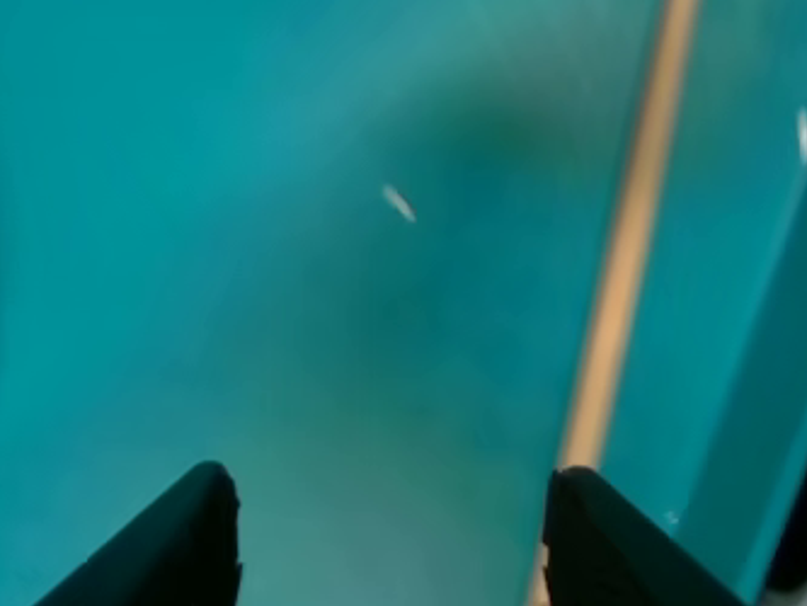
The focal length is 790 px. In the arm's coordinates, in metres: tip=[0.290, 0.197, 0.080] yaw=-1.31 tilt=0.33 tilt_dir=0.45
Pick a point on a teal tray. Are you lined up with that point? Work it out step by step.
Teal tray: at (229, 6)
Spot straight below the gripper: (415, 332)
Gap right in the picture ≈ -0.043 m
Gap up in the picture ≈ 0.075 m
Picture right, in the arm's axes = (cos(yaw), sin(yaw)) = (cos(-1.31), sin(-1.31)) = (0.258, -0.966)
Picture up, in the arm's axes = (-sin(yaw), cos(yaw)) = (0.966, 0.258)
Move = gap right × picture right + gap up × picture up = -0.043 × (0.258, -0.966) + 0.075 × (0.966, 0.258) = (0.061, 0.061) m
New position = tip + move = (0.290, 0.197) + (0.061, 0.061) = (0.351, 0.258) m
Length of the move = √(0.061² + 0.061²) = 0.086 m
Lined up (within 0.02 m)? 0.086 ≥ 0.02, so no
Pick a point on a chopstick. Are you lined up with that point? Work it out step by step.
Chopstick: at (636, 212)
Spot straight below the gripper: (415, 332)
Gap right in the picture ≈ 0.048 m
Gap up in the picture ≈ 0.029 m
Picture right, in the arm's axes = (cos(yaw), sin(yaw)) = (cos(-1.31), sin(-1.31)) = (0.258, -0.966)
Picture up, in the arm's axes = (-sin(yaw), cos(yaw)) = (0.966, 0.258)
Move = gap right × picture right + gap up × picture up = 0.048 × (0.258, -0.966) + 0.029 × (0.966, 0.258) = (0.040, -0.039) m
New position = tip + move = (0.290, 0.197) + (0.040, -0.039) = (0.330, 0.158) m
Length of the move = √(0.040² + (-0.039)²) = 0.056 m
Lined up (within 0.02 m)? 0.056 ≥ 0.02, so no
